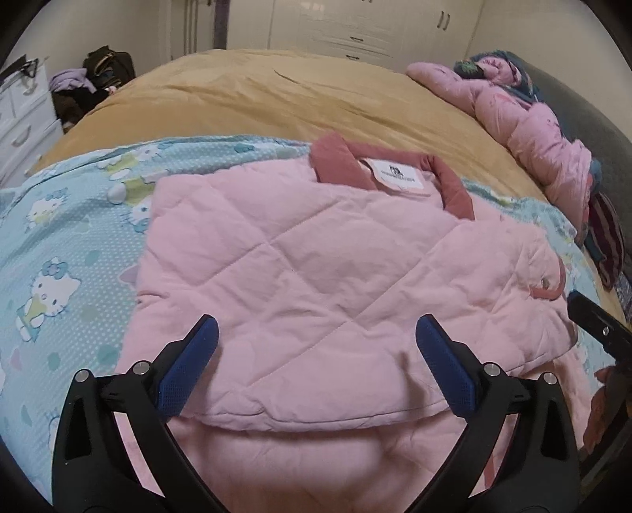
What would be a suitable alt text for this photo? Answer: A gripper reaches toward a pink quilted jacket folded on a bed with a light blue cartoon-print blanket.
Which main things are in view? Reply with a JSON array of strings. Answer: ["pink quilted jacket", "light blue cartoon-print blanket", "bed with tan cover", "bunched pink bedding or clothing", "white cabinets", "white drawers", "black bag", "black gripper with blue pads"]
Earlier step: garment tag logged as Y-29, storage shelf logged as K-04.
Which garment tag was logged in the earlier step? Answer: Y-29
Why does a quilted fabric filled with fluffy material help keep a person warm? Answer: The filling traps pockets of air, which conduct heat poorly and slow the loss of body heat.
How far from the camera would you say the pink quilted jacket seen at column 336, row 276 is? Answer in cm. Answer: 14.3 cm
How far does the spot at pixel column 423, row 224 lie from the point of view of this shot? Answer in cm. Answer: 17.9 cm
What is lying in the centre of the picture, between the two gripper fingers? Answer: A folded pink quilted jacket
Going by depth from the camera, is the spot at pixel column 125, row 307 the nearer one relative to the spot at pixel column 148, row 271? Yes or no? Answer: no
